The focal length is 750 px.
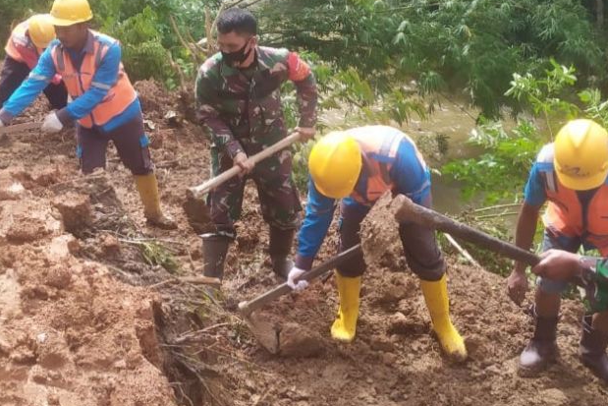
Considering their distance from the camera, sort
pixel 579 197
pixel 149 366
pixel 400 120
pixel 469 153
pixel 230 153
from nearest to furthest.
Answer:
pixel 149 366 < pixel 579 197 < pixel 230 153 < pixel 400 120 < pixel 469 153

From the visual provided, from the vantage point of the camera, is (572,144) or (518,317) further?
(518,317)

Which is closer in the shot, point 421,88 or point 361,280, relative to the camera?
point 361,280

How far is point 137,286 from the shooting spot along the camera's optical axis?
370cm

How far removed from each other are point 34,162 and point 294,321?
9.23 ft

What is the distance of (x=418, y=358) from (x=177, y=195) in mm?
2747

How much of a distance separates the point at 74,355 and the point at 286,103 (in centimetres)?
529

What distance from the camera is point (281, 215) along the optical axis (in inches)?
184

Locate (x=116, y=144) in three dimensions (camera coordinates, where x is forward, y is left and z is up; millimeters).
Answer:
(5047, 1269, 397)

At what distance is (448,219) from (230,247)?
2630 millimetres

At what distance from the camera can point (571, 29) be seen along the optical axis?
11827 millimetres

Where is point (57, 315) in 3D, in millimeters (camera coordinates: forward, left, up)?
(3137, 1044, -474)

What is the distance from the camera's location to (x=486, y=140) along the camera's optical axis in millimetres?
6520

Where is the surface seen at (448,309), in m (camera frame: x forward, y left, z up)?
(4.35, -0.84, -0.62)

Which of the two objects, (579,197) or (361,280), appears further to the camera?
(361,280)

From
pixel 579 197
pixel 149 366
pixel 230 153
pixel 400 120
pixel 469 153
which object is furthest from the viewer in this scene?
pixel 469 153

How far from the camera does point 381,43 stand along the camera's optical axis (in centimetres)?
1025

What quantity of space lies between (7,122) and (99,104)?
64 cm

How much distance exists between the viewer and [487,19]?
35.0 feet

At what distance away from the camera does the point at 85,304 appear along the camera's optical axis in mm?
3216

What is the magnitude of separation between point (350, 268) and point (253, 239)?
1.57m

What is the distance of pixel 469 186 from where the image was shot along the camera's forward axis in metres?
6.69

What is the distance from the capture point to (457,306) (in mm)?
4703
